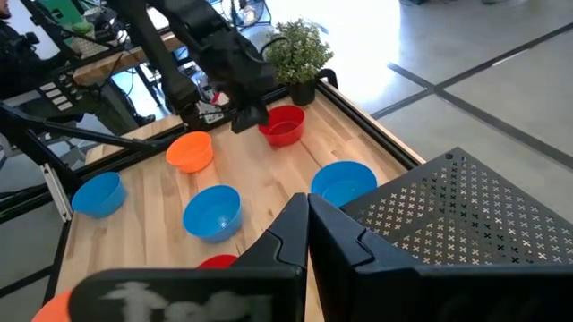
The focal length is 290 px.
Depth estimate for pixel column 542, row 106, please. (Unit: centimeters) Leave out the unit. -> 167.7
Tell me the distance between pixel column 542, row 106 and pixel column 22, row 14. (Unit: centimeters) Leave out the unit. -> 292.4
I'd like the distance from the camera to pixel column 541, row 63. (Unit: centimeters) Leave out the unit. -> 194.6
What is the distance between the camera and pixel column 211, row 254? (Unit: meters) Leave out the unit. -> 0.538
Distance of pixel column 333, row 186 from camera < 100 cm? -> yes
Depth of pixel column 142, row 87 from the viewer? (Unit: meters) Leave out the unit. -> 2.167
